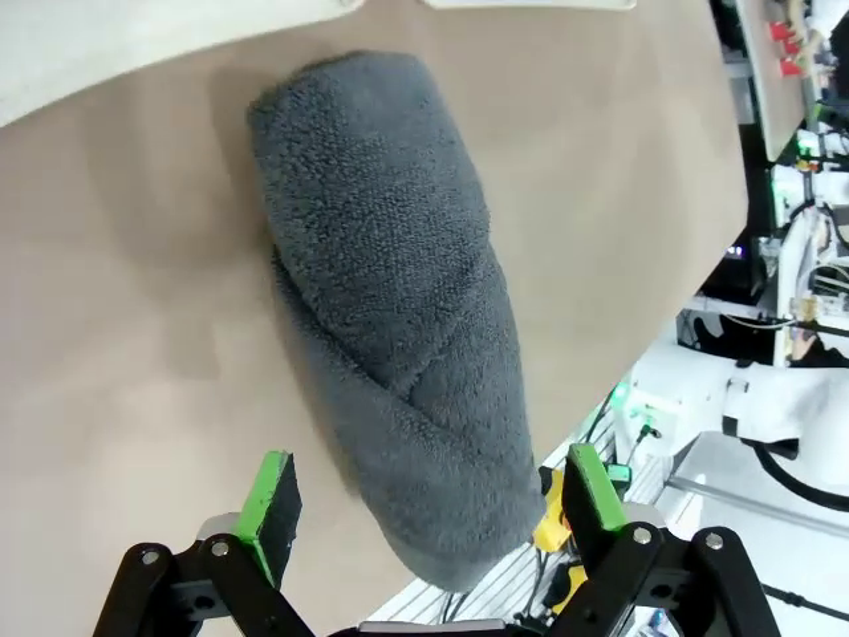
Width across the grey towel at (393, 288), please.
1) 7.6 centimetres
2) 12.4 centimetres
1) 7.6 centimetres
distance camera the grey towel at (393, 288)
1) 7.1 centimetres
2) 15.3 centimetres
2) 15.3 centimetres
